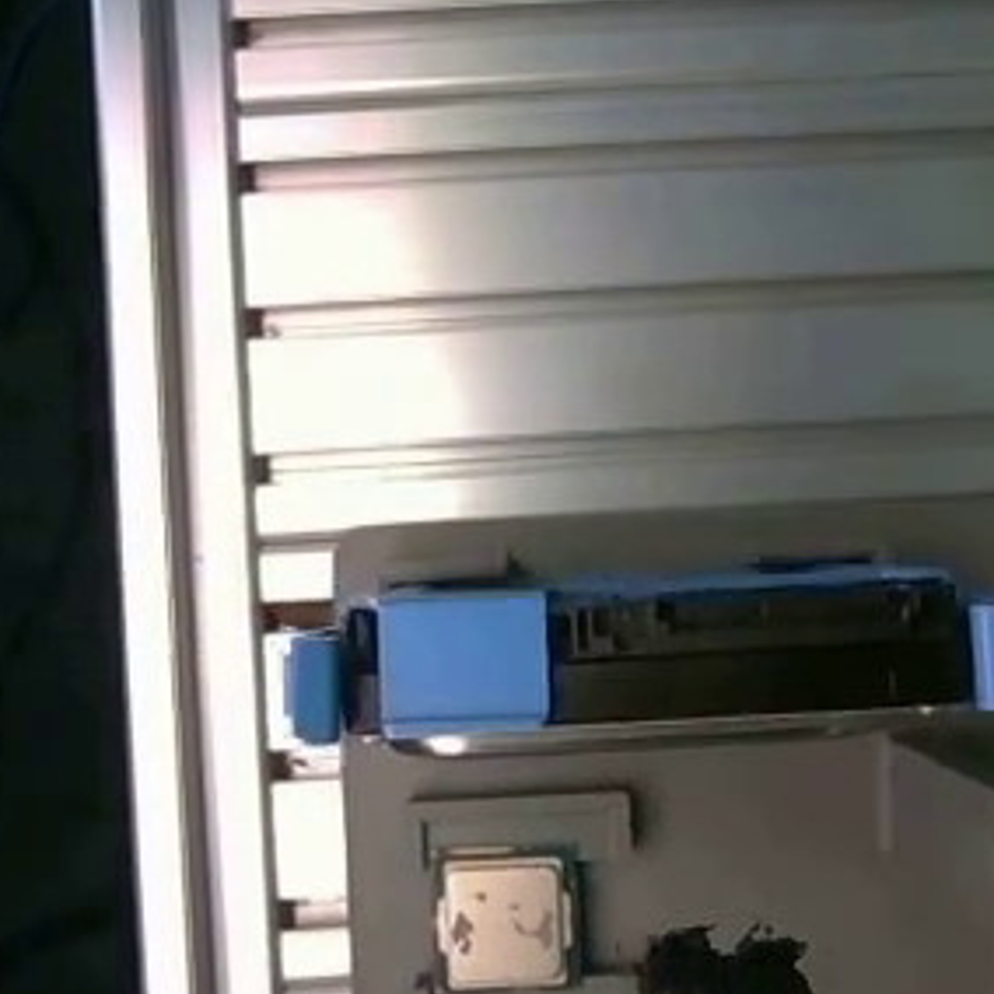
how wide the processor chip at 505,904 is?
3.3 cm
